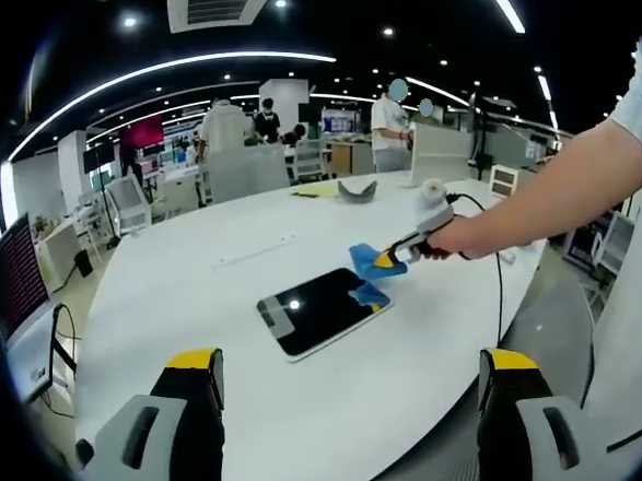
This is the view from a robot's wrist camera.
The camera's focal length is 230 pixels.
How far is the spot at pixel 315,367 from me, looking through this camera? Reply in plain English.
The spot at pixel 315,367 lies at roughly 31.8 cm from the camera.
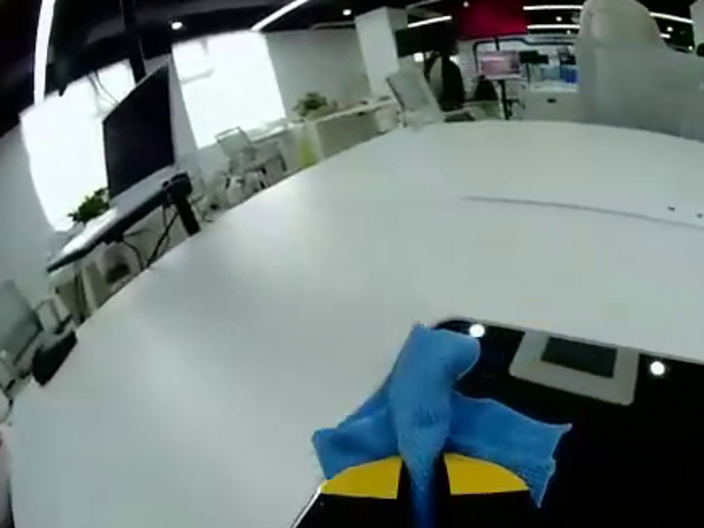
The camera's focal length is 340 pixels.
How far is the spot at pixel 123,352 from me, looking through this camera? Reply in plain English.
The spot at pixel 123,352 lies at roughly 29.2 cm from the camera.
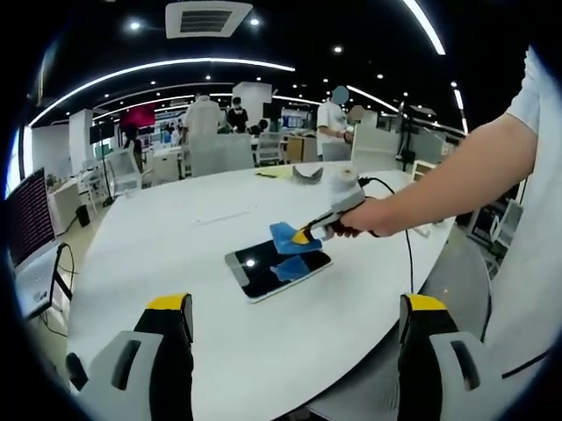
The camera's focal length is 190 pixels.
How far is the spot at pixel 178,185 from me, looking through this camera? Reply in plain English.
The spot at pixel 178,185 lies at roughly 92.5 cm from the camera.
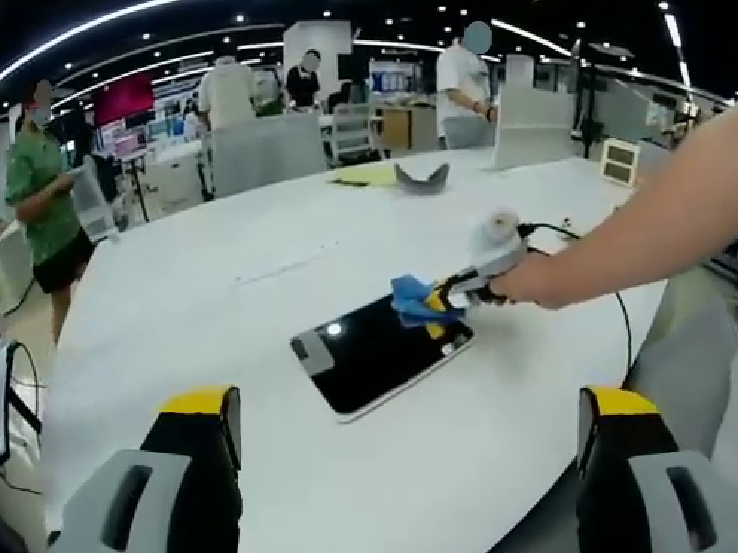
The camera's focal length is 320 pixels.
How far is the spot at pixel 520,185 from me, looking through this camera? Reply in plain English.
The spot at pixel 520,185 lies at roughly 102.3 cm from the camera.
